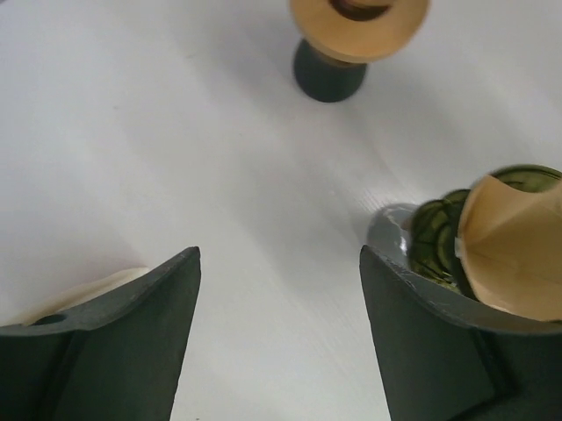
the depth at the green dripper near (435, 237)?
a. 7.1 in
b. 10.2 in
b.
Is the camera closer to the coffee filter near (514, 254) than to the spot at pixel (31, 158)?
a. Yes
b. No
a.
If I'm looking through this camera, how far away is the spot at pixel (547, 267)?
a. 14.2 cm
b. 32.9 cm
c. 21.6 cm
c.
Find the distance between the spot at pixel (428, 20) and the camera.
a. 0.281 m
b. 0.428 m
b.
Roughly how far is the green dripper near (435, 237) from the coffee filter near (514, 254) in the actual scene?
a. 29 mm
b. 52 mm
b.
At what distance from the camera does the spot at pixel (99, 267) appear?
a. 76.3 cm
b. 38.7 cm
b.
